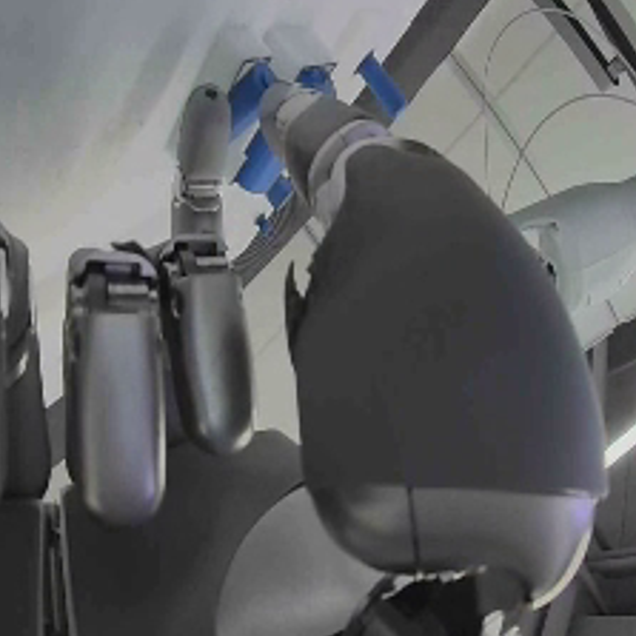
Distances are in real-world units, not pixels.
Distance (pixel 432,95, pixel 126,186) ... 5.1 ft
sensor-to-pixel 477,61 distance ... 4.2 ft
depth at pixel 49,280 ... 0.5 ft
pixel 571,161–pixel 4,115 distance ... 5.6 ft
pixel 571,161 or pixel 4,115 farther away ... pixel 571,161
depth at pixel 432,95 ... 4.7 ft
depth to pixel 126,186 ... 0.4 ft
